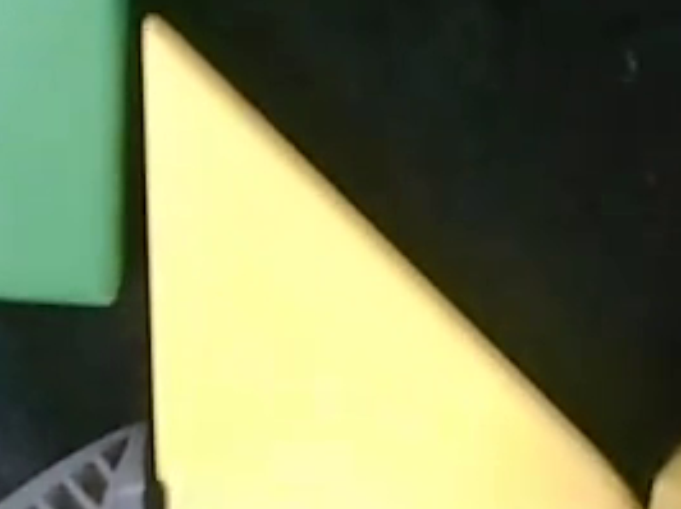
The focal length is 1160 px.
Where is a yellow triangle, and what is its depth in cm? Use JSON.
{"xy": [328, 477], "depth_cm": 11.0}
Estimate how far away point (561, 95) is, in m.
0.094
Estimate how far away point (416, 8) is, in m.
0.092
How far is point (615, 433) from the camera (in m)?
0.108
